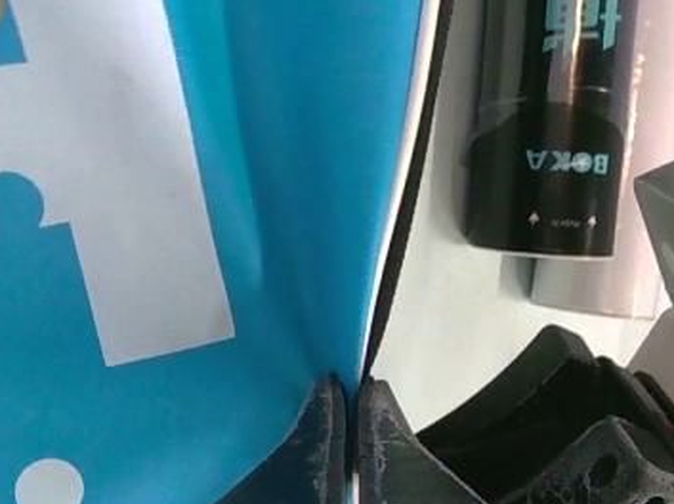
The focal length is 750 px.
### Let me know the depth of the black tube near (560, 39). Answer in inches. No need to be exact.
I'd estimate 12 in.

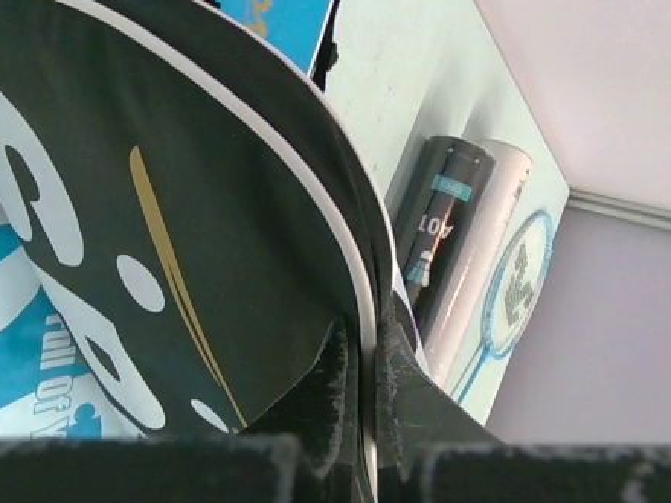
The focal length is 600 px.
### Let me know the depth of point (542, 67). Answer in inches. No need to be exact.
I'd estimate 26 in.

